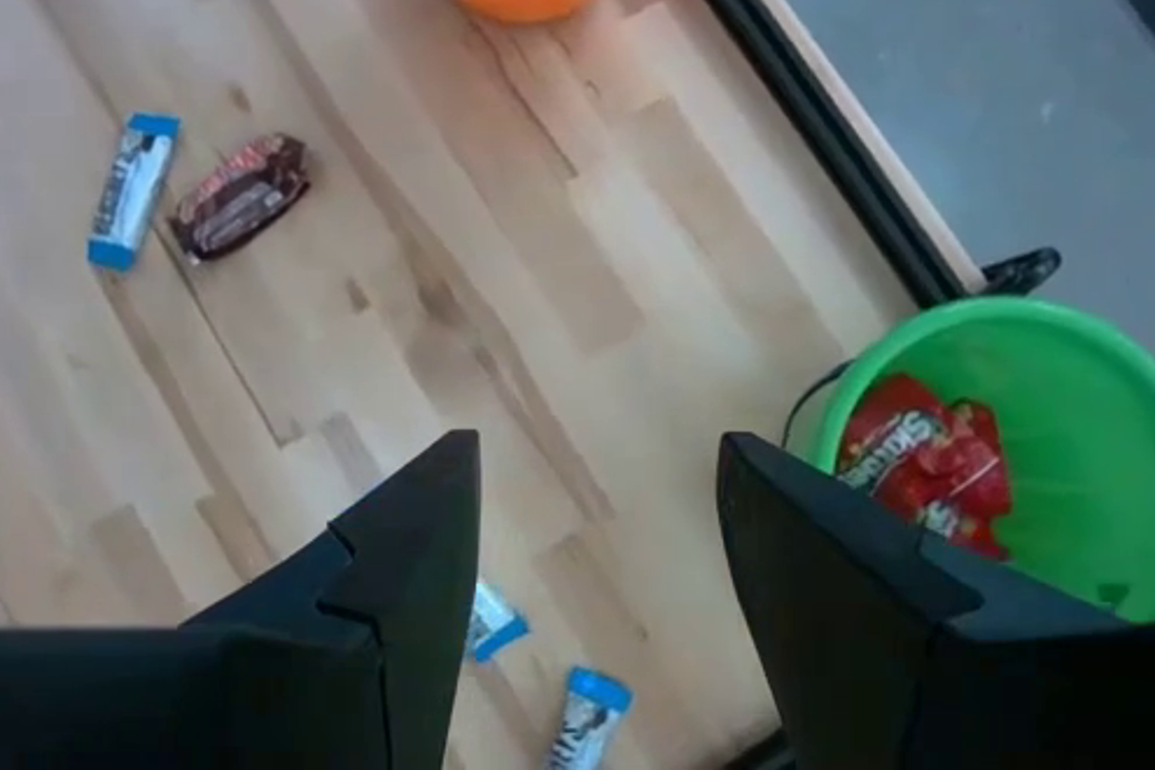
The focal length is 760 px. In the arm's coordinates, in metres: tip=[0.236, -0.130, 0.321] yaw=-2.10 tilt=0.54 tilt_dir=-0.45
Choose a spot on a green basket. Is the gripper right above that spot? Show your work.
Green basket: pixel (1123, 463)
Spot straight below the gripper: (590, 478)
Error right in the image: about 0.234 m
Error up in the image: about 0.007 m
Image right, in the arm's axes = (cos(yaw), sin(yaw)) = (cos(-2.10), sin(-2.10)) = (-0.505, -0.863)
Image up, in the arm's axes = (-sin(yaw), cos(yaw)) = (0.863, -0.505)
Move = error right * image right + error up * image up = 0.234 * (-0.505, -0.863) + 0.007 * (0.863, -0.505) = (-0.112, -0.205) m
Goal = tip + move = (0.236, -0.130) + (-0.112, -0.205) = (0.124, -0.335) m
Length of the move = sqrt((-0.112)^2 + (-0.205)^2) = 0.234 m
Lined up (within 0.02 m)? 0.234 >= 0.02, so no
